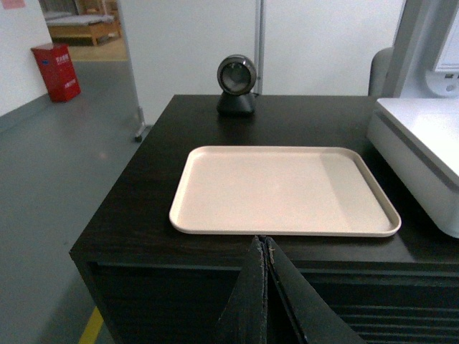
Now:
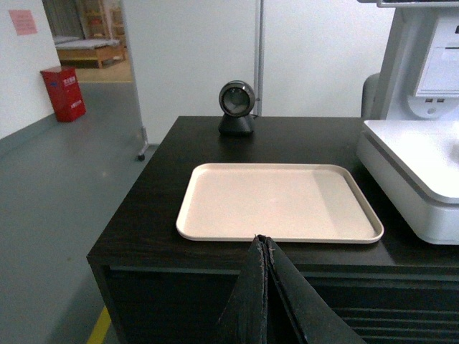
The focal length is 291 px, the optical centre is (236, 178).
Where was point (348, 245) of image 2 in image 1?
[360, 238]
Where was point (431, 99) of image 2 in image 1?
[451, 75]
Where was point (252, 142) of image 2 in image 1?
[253, 123]
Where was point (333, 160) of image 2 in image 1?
[342, 143]
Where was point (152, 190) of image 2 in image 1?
[144, 176]
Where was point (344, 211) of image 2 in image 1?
[355, 200]
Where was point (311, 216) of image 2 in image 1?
[319, 206]
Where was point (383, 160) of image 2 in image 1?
[399, 142]
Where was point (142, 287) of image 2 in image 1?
[133, 284]
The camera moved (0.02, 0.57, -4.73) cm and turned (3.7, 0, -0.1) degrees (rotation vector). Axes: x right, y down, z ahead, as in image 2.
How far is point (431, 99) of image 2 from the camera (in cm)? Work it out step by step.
Same point in image 1: (451, 75)
Lens distortion: small
Corrected for the turn = (451, 75) rotated by (-3.7, 0, 0.1) degrees = (447, 96)
Parallax in x = 447 - 431 = 16 px
Pixels from centre = 447 - 236 = 211 px
Depth = (focal length × move right - pixels from centre × move ahead) / parallax = (291 × 0.02 - 211 × (-4.73)) / 16 = (5.82 - (-998.03)) / 16 = 1003.85 / 16 = 62.7 cm
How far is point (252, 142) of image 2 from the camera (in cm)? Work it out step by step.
Same point in image 1: (253, 123)
Lens distortion: small
Corrected for the turn = (253, 123) rotated by (-3.7, 0, 0.1) degrees = (253, 142)
Parallax in x = 253 - 252 = 1 px, too small to triangulate
Depth by eye ≈ 71.8 cm
